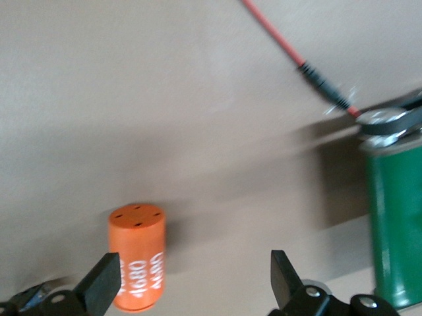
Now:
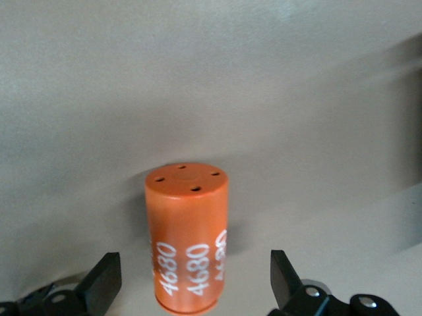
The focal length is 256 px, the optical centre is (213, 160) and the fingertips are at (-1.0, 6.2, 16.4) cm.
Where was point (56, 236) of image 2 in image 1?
[49, 249]
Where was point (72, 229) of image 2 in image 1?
[60, 245]
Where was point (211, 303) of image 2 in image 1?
[148, 304]
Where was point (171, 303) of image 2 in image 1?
[121, 301]
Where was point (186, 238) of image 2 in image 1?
[130, 256]
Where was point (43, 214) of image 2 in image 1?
[42, 233]
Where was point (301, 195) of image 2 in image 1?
[230, 231]
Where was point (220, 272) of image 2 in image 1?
[156, 282]
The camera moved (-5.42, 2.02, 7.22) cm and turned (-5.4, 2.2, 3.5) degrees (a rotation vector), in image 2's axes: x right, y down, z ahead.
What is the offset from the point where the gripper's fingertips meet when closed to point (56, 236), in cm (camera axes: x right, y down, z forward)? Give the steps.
In image 1: (49, 249)
Lens distortion: small
Corrected for the turn = (49, 249) rotated by (5.4, -2.2, -3.5) degrees = (45, 235)
Parallax in x = 45 - 56 = -11 px
Pixels from centre = 45 - 213 = -168 px
Depth = (focal length * move right - pixels from centre * move ahead) / parallax = (256 * (-5.42) - (-168) * 7.22) / (-11) = (-1387.52 - (-1212.96)) / (-11) = -174.56 / (-11) = 15.9 cm
Right of the camera = (x - centre x) * depth / focal length = (56 - 213) * 15.9 / 256 = -9.8 cm
Down from the camera = (y - centre y) * depth / focal length = (236 - 160) * 15.9 / 256 = 4.7 cm
From the fingertips = (right, down, depth) - fingertips = (-9.8, 4.7, 15.9) - (-1.0, 6.2, 16.4) = (-8.8, -1.5, -0.5) cm
Between the fingers? no
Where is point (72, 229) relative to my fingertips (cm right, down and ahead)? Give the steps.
In image 1: (60, 245)
Lens distortion: small
Corrected for the turn = (60, 245) rotated by (5.4, -2.2, -3.5) degrees = (56, 230)
Parallax in x = 56 - 72 = -16 px
Pixels from centre = 56 - 213 = -157 px
Depth = (focal length * move right - pixels from centre * move ahead) / parallax = (256 * (-5.42) - (-157) * 7.22) / (-16) = (-1387.52 - (-1133.54)) / (-16) = -253.98 / (-16) = 15.9 cm
Right of the camera = (x - centre x) * depth / focal length = (72 - 213) * 15.9 / 256 = -8.8 cm
Down from the camera = (y - centre y) * depth / focal length = (229 - 160) * 15.9 / 256 = 4.3 cm
From the fingertips = (right, down, depth) - fingertips = (-8.8, 4.3, 15.9) - (-1.0, 6.2, 16.4) = (-7.8, -1.9, -0.5) cm
Between the fingers? no
